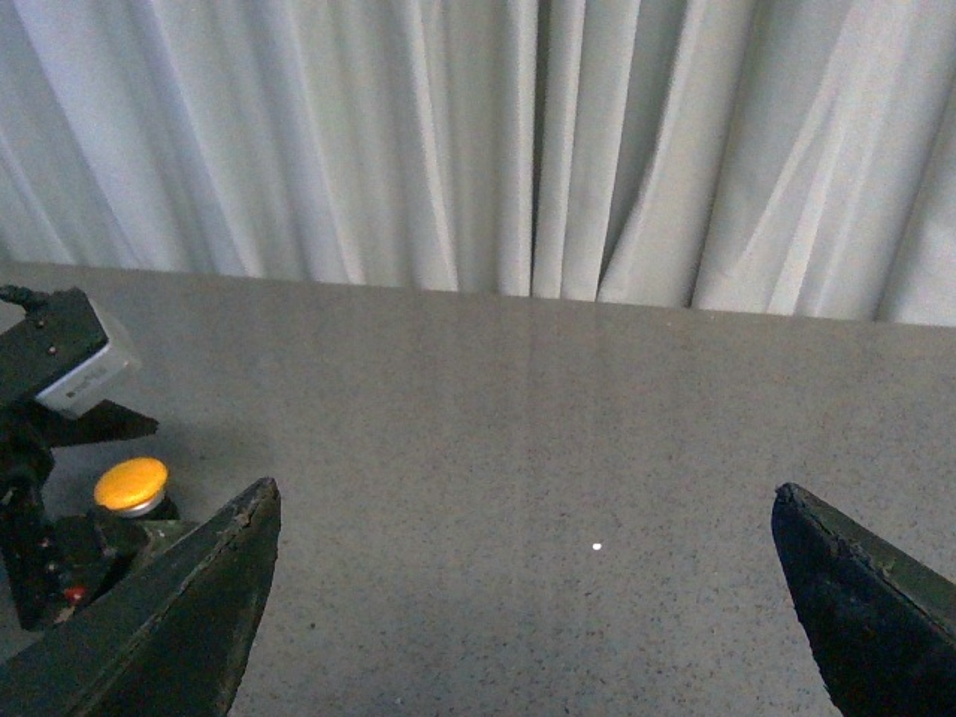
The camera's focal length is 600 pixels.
### How much more forward travel do the fingers need to be level with the yellow button at [130, 484]?
A: 18.2 cm
B: 6.4 cm
C: 3.8 cm
D: 10.8 cm
A

### Looking at the gripper, is the yellow button at [130, 484] off to its left or its right?
A: left
B: right
A

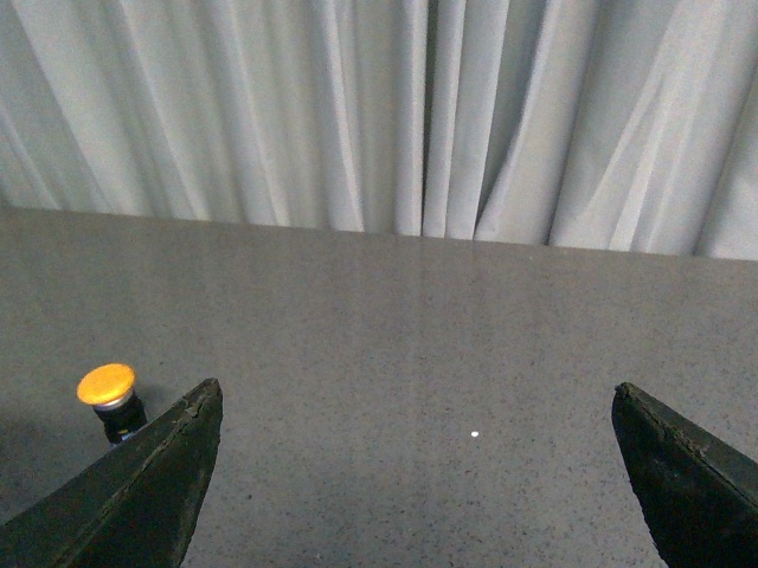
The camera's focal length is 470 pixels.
### How much more forward travel do the fingers need to be level with the yellow button at [107, 383]?
A: 18.3 cm
B: 10.2 cm
C: 32.7 cm
A

### Looking at the gripper, is the yellow button at [107, 383] off to its left or its right?
A: left
B: right
A

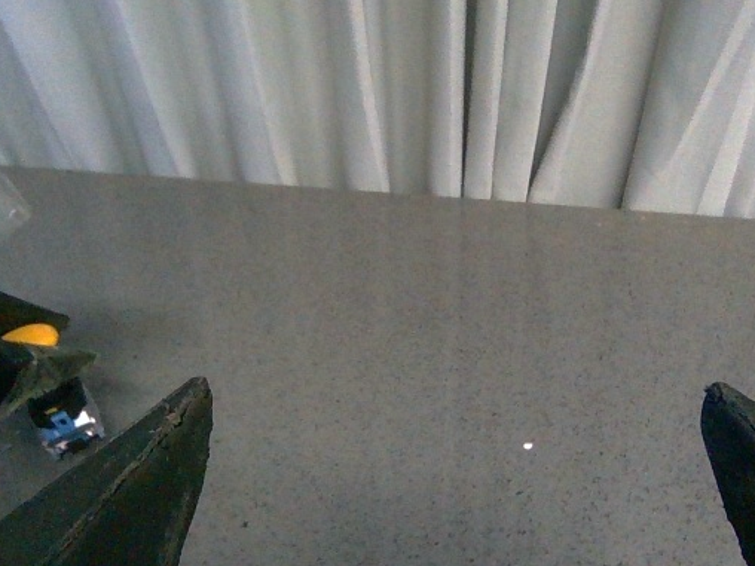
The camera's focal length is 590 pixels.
### How much more forward travel do the fingers need to be level with the yellow button at [37, 333]?
A: 9.1 cm
B: 19.9 cm
C: 43.7 cm
B

### Looking at the gripper, is the yellow button at [37, 333] off to its left or its right?
A: left
B: right
A

